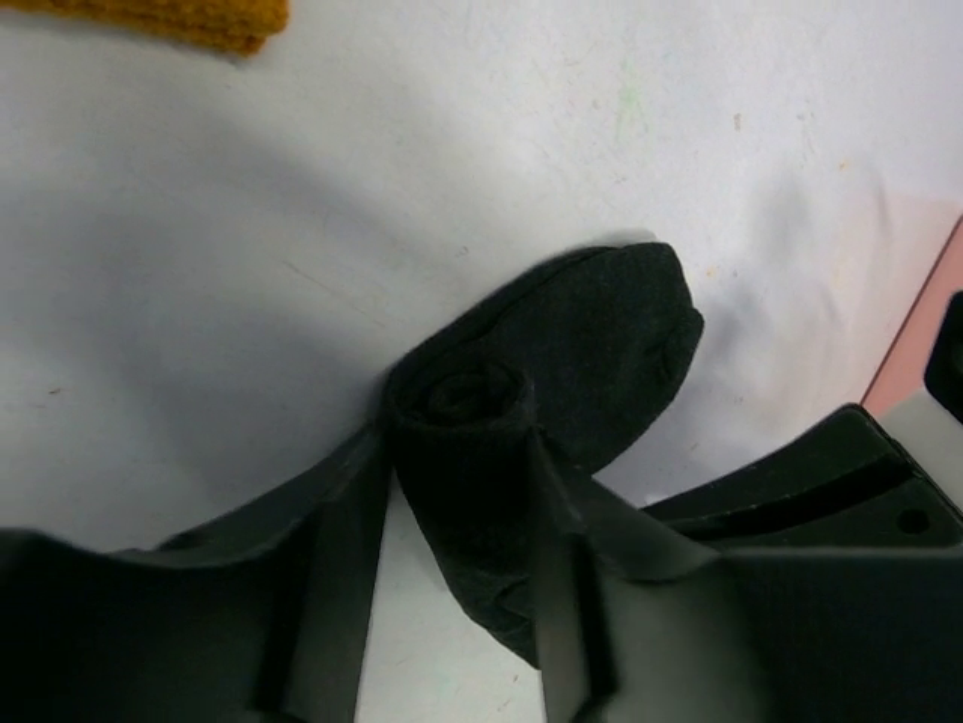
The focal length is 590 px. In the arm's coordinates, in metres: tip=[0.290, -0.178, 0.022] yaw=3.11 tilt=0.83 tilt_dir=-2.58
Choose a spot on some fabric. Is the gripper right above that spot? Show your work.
Fabric: at (577, 354)
Spot straight below the gripper: (455, 435)
Gap right in the picture ≈ 0.051 m
Gap up in the picture ≈ 0.007 m
Picture right, in the arm's axes = (cos(yaw), sin(yaw)) = (cos(3.11), sin(3.11)) = (-1.000, 0.032)
Picture up, in the arm's axes = (-sin(yaw), cos(yaw)) = (-0.032, -1.000)
Move = gap right × picture right + gap up × picture up = 0.051 × (-1.000, 0.032) + 0.007 × (-0.032, -1.000) = (-0.051, -0.005) m
Target = tip + move = (0.290, -0.178) + (-0.051, -0.005) = (0.239, -0.183) m
Distance to move = √((-0.051)² + (-0.005)²) = 0.051 m
Lined up (within 0.02 m)? 0.051 ≥ 0.02, so no
